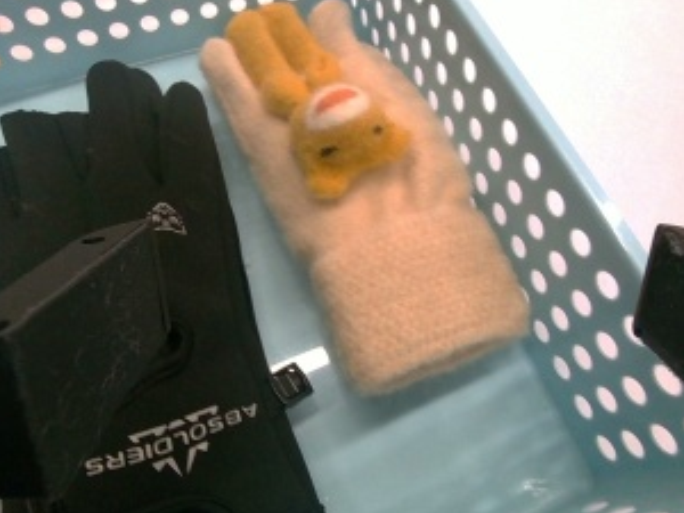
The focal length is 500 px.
quick check: the spot at pixel column 112, row 53 or the spot at pixel column 338, row 106 closer to cam? Answer in a sentence.
Comparing how far the spot at pixel column 112, row 53 and the spot at pixel column 338, row 106 are from the camera, the nearer is the spot at pixel column 338, row 106.
how far away is the spot at pixel column 527, row 416 from the camera in this shot
A rough figure will do. Answer in a sentence.
The spot at pixel column 527, row 416 sits 19 centimetres from the camera.
In terms of distance from the camera, does the spot at pixel column 361, row 242 exceed the spot at pixel column 603, row 334?
Yes.
Work out how far the spot at pixel column 619, row 505 is from the camera's viewpoint. A rough figure will do. Answer in a sentence.
The z-distance from the camera to the spot at pixel column 619, row 505 is 16 centimetres.
Does the gap between the lens and the spot at pixel column 434, row 267 exceed 9.8 centimetres?
Yes.
